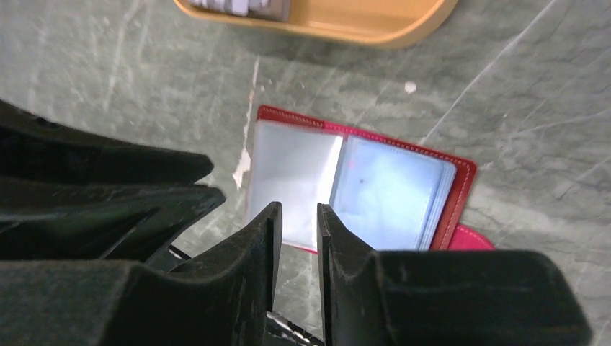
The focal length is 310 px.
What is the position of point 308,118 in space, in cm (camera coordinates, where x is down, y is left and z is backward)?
(-3.9, 0.2, -22.9)

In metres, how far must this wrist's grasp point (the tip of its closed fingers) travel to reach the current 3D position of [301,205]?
0.093

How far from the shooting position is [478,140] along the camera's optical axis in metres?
0.183

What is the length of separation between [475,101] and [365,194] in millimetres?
87

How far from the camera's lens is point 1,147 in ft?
0.434

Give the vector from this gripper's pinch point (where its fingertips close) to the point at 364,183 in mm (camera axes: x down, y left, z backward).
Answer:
(-11, -42, -64)

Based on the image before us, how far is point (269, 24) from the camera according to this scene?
181mm

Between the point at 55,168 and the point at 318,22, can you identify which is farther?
the point at 318,22

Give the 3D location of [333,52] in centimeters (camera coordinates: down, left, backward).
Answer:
(-8.1, -1.5, -21.1)

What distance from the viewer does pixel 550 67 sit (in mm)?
160

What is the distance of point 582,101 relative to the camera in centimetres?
15.7

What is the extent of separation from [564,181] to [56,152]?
0.845 ft

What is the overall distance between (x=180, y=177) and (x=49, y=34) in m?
0.336

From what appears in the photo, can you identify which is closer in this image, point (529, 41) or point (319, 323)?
point (529, 41)

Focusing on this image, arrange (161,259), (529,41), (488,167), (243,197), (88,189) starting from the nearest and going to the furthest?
(88,189)
(529,41)
(488,167)
(243,197)
(161,259)

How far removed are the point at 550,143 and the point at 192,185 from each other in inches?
7.59

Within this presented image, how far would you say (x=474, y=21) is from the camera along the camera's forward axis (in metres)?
0.171

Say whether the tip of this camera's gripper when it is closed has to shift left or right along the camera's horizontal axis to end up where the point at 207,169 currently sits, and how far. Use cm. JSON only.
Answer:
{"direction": "left", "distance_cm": 5.8}

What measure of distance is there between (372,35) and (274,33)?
0.253 feet

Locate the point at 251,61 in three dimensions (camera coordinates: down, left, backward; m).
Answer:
(-0.086, 0.047, -0.244)

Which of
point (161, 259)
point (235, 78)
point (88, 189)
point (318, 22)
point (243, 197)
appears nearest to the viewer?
point (88, 189)

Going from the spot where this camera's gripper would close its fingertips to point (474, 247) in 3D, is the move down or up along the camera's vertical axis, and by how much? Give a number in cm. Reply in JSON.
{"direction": "down", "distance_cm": 3.1}

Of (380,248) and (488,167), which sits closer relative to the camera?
(488,167)

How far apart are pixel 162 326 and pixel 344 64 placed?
197mm

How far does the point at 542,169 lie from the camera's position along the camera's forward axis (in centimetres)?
17.1

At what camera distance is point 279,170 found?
0.248 meters

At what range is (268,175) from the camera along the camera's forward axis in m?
0.256
